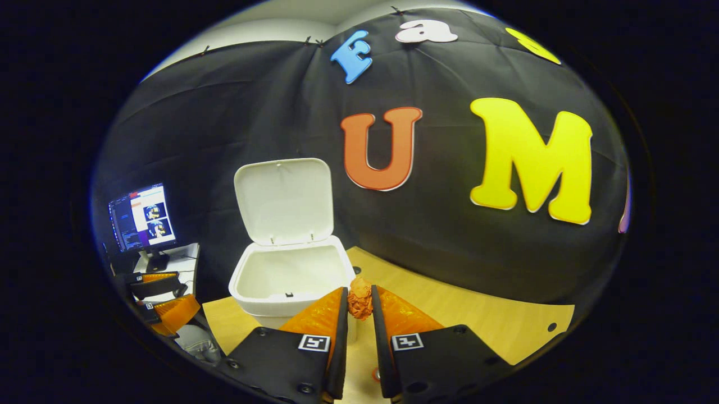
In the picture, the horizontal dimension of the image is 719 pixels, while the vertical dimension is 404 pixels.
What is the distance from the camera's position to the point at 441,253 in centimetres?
47.1

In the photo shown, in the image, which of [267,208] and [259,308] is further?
[267,208]

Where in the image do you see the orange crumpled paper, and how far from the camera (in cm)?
(359, 299), 11.8 cm

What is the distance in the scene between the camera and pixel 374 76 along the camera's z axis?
16.92 inches

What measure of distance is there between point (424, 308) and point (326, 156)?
0.703 meters

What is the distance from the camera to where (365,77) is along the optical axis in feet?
1.486

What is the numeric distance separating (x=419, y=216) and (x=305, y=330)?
0.457m

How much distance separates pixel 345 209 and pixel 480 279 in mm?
563

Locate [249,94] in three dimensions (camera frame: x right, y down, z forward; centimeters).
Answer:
(-50.6, -58.2, 53.4)

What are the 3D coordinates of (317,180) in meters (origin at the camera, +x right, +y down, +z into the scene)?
(-0.081, -0.055, 0.320)

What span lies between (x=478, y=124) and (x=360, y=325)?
0.646 m

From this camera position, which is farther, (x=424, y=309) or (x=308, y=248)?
(x=424, y=309)

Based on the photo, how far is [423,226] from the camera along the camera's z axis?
48.5 cm

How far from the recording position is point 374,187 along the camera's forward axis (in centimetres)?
56.1

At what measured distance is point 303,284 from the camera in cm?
38.0

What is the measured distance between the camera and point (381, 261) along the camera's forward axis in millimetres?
688

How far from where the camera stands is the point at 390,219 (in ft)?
1.842

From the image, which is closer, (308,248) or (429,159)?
(308,248)
